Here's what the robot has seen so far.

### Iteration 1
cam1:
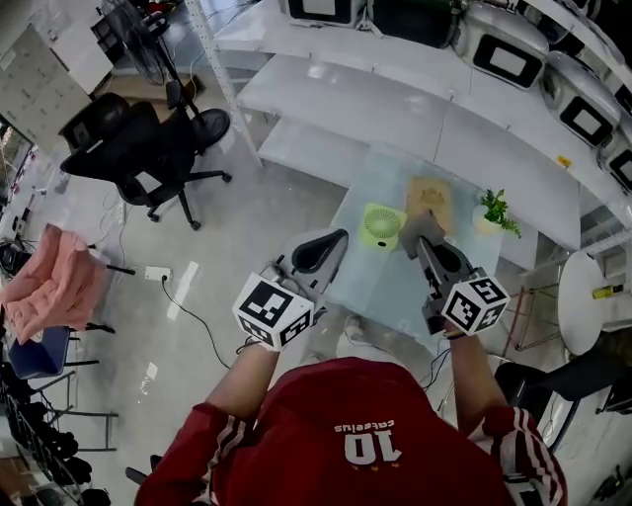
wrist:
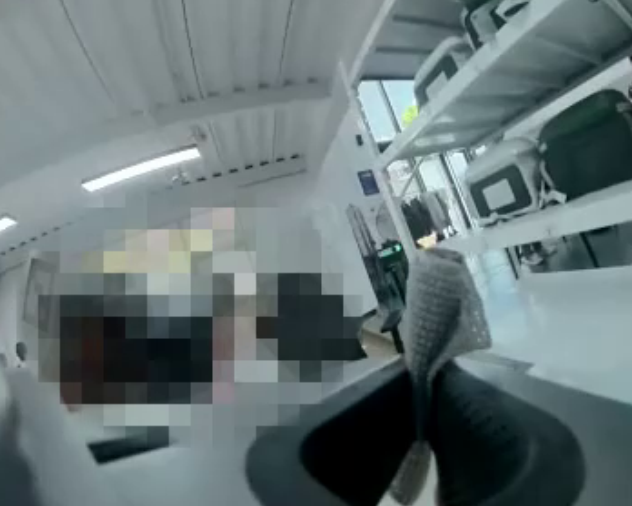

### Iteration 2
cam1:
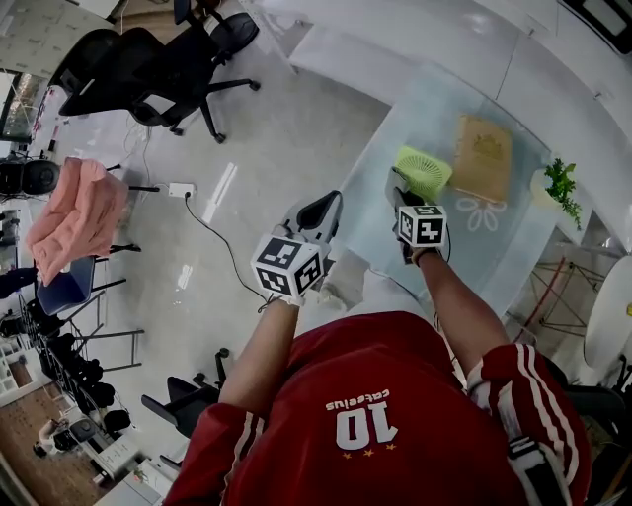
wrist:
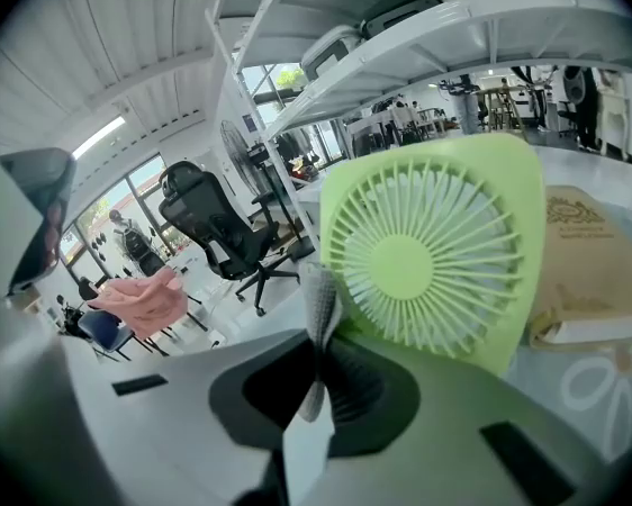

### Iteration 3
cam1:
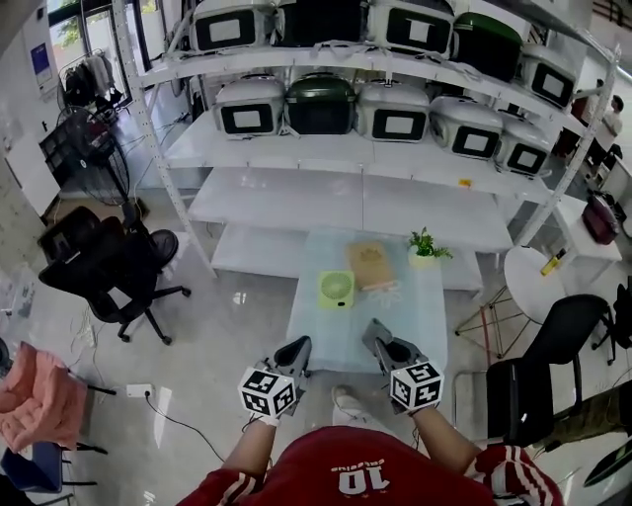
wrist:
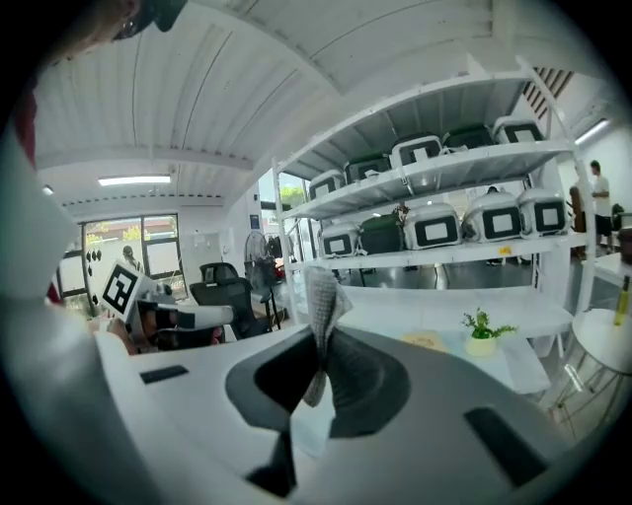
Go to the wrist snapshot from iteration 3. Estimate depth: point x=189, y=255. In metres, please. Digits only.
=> 2.64
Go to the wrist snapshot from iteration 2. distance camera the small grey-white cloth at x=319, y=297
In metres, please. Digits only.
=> 0.10
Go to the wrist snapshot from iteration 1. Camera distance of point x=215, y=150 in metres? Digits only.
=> 3.44
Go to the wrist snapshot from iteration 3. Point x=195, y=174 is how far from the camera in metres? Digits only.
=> 2.17
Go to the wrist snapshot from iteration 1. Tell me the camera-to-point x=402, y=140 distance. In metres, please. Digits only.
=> 0.86
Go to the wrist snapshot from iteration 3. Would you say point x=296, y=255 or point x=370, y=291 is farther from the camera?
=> point x=296, y=255
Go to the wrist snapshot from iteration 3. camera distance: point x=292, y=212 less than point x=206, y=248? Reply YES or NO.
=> YES
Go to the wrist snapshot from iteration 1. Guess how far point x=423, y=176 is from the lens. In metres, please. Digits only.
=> 4.81
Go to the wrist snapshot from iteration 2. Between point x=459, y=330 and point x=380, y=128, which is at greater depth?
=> point x=380, y=128
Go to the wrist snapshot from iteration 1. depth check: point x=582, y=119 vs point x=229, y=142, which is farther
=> point x=229, y=142
